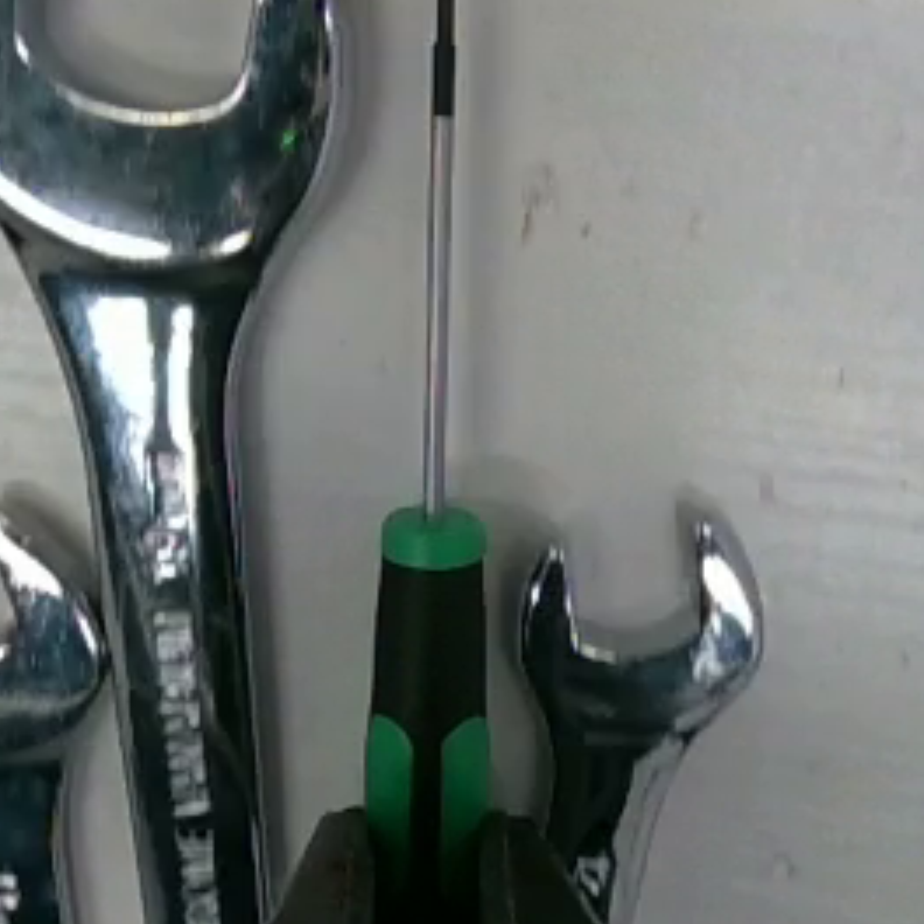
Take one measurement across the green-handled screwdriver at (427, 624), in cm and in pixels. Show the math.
True size ≈ 1.1 cm
Edge pixels: (376, 624), (484, 624)
Size in the image = 484 - 376 = 108 px
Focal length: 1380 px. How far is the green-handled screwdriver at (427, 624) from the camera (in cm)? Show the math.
Distance = focal length * true size / size in the image = 1380 * 1.1 / 108 = 14.1 cm
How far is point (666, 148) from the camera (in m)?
0.123
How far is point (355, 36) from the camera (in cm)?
12.0
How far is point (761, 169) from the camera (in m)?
0.124
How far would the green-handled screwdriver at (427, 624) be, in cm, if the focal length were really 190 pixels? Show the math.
Distance = focal length * true size / size in the image = 190 * 1.1 / 108 = 1.9 cm
